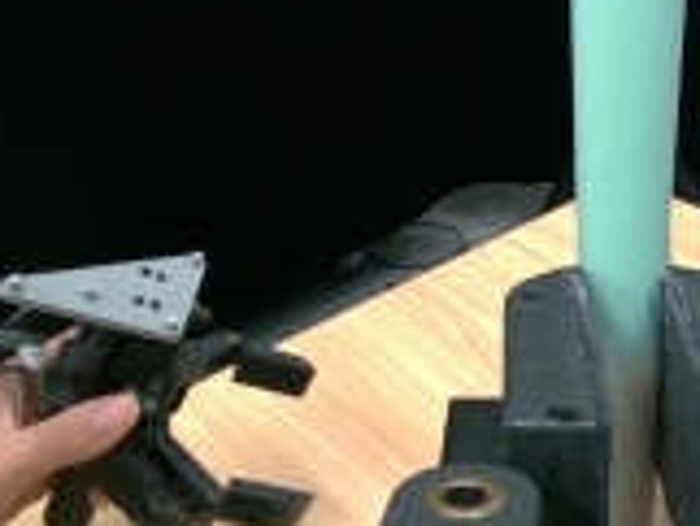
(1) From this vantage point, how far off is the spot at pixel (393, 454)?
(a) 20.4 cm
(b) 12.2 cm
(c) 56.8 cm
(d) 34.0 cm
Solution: (c)
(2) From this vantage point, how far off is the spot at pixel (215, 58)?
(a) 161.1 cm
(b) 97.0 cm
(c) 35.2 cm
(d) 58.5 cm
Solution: (a)
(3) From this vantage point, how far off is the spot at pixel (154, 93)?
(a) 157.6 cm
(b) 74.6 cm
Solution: (a)
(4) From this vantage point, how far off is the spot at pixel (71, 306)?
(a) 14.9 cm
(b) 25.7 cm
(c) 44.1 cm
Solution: (c)
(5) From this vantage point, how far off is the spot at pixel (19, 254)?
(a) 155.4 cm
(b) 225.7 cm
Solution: (a)
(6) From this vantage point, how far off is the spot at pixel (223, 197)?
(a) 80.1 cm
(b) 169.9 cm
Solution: (b)
